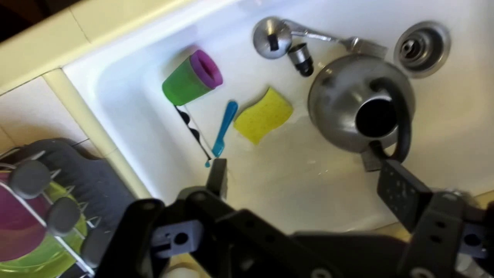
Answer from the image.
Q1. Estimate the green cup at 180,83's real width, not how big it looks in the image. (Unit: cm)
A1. About 6.5 cm across.

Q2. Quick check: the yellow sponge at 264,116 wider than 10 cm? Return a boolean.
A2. false

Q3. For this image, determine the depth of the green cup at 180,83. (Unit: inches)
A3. Around 19.9 in.

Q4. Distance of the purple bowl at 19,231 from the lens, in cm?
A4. Its depth is about 41.2 cm.

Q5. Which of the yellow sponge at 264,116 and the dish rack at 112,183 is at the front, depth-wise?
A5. The dish rack is in front.

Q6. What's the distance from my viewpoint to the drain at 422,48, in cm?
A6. 56.9 cm from the camera.

